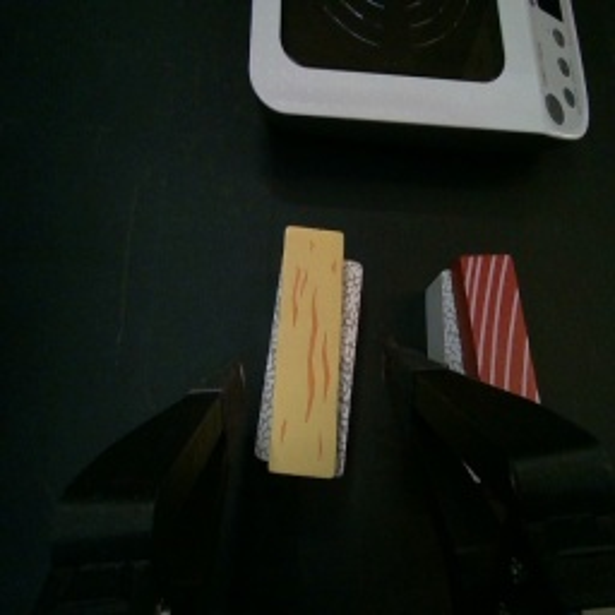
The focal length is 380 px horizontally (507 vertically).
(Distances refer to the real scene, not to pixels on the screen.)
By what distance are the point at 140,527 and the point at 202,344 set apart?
0.103 metres

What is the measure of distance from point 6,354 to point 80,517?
0.425 ft

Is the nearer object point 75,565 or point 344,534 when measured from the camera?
point 75,565

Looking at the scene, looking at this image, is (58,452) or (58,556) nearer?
(58,556)

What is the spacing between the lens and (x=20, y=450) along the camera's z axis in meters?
0.155

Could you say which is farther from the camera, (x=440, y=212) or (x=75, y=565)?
(x=440, y=212)

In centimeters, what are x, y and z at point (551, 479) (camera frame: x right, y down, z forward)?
(4.6, 2.4, 7.1)

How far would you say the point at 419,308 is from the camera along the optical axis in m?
0.178

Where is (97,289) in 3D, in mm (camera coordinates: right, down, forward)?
(-96, -7, 171)

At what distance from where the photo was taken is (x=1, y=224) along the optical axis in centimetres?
17.3

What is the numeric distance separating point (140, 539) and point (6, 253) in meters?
0.157

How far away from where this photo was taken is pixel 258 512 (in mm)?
156

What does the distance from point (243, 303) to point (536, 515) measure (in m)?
0.130

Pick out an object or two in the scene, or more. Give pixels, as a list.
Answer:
- egg sushi [315,351]
- black table [121,217]
- red sushi [493,325]

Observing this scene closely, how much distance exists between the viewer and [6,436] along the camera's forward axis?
6.14 inches

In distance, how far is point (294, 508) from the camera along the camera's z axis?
0.516 feet

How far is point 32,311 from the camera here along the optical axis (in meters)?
0.167

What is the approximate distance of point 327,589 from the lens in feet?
0.498
